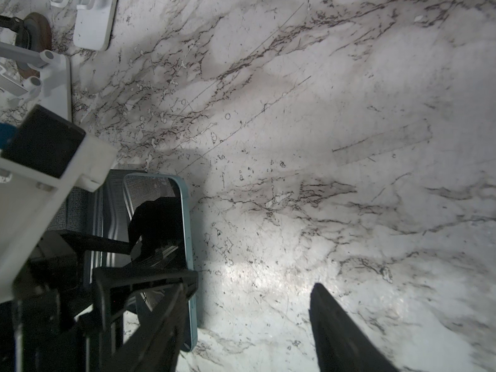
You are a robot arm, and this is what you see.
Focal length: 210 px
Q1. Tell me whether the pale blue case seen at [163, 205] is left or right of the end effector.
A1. Going by the photo, left.

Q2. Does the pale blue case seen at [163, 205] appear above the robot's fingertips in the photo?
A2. Yes.

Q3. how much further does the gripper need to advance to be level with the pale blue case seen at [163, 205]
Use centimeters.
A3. 8.1 centimeters from the fingertips.

